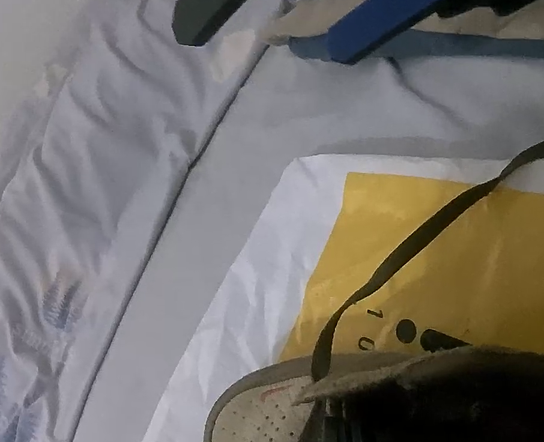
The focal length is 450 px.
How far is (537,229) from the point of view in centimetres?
16.9

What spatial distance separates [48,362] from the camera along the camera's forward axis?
0.604 m

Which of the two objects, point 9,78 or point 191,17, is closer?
point 191,17

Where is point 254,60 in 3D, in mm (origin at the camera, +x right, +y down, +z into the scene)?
(-32, -242, 647)

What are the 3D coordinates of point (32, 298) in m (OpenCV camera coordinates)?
(-0.404, 0.106, 0.667)

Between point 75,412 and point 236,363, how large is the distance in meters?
0.328

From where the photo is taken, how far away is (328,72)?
45.7 cm

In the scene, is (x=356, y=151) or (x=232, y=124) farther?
(x=232, y=124)

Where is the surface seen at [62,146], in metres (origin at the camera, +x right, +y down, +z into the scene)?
(-0.384, -0.152, 0.757)

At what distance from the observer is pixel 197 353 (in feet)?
1.022

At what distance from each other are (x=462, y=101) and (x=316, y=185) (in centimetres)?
12.0

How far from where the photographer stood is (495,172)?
19.5cm

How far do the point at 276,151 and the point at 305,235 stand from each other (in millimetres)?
166

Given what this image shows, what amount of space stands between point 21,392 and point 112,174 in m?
0.373

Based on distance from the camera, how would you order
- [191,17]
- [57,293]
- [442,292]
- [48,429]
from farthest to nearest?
[57,293], [48,429], [442,292], [191,17]

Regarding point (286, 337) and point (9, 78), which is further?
point (9, 78)

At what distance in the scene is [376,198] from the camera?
25.5 centimetres

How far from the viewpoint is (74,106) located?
30.81 inches

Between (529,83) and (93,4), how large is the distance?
1048 mm

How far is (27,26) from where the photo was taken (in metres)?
1.085

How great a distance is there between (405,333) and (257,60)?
53.3 cm

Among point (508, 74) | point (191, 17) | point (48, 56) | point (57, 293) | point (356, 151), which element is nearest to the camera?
point (191, 17)

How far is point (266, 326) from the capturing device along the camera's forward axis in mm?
288
